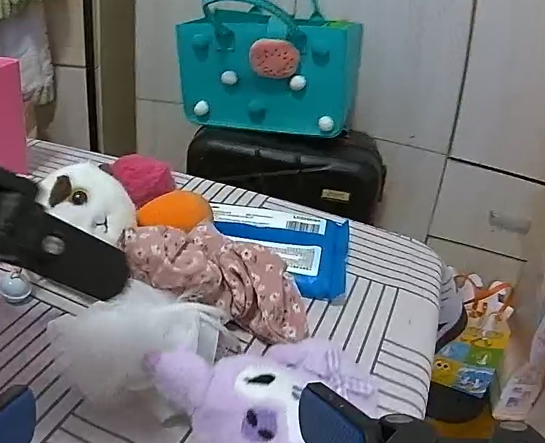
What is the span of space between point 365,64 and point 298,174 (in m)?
0.302

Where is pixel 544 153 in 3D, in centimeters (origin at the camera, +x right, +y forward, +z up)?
(58.9, 101.0, 15.5)

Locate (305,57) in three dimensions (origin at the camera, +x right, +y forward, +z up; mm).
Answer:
(65, 879, 283)

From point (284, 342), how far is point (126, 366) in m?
0.108

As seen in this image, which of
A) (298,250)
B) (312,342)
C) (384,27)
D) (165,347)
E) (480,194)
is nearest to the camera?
(165,347)

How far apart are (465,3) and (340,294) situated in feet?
2.708

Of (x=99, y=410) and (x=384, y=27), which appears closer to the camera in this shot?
(x=99, y=410)

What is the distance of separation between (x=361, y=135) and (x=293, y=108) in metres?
0.175

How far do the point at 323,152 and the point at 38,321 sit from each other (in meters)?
0.713

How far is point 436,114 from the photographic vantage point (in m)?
1.042

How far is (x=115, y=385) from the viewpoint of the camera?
0.214 m

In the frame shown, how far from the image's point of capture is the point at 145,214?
322 mm

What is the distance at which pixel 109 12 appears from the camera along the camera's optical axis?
1255 mm

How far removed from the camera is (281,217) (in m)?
0.392

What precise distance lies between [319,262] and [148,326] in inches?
6.02

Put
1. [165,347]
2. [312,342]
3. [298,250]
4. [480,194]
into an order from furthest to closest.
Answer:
[480,194] → [298,250] → [312,342] → [165,347]

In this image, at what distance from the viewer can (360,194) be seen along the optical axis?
92.2 cm

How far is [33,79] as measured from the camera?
126.2 centimetres

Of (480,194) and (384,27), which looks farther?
(480,194)

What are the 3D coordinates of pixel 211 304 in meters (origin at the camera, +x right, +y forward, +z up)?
(-0.032, 0.271, -0.043)

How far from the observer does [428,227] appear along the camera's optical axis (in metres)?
1.157

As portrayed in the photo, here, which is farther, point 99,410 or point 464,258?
point 464,258

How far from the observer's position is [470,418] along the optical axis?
1115mm
